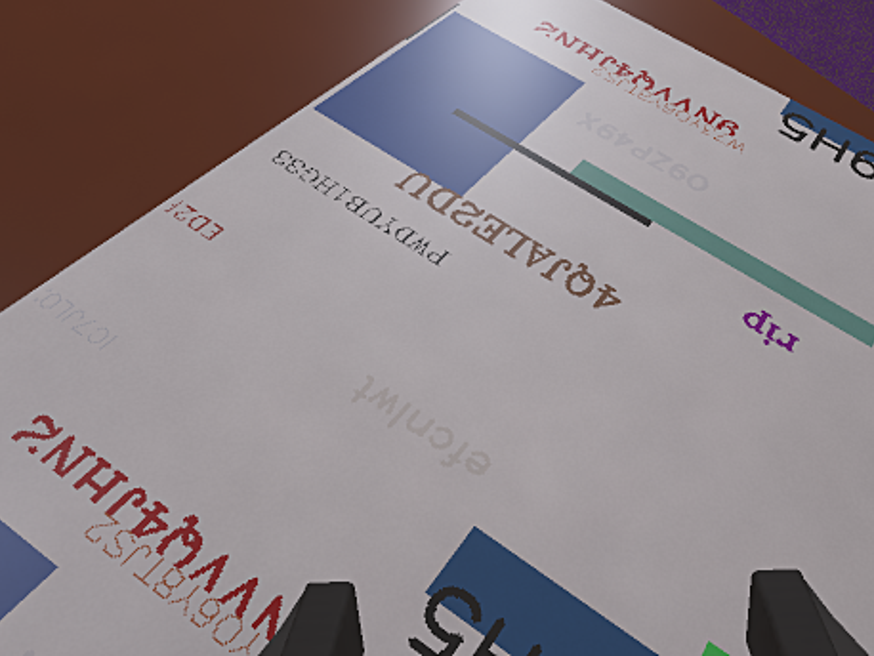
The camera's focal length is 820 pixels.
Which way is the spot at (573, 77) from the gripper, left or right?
right

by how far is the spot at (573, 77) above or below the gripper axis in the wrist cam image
up by 5.6 cm

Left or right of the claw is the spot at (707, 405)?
right

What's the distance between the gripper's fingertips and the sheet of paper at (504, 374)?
approximately 7.5 cm

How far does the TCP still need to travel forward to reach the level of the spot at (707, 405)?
approximately 7.7 cm

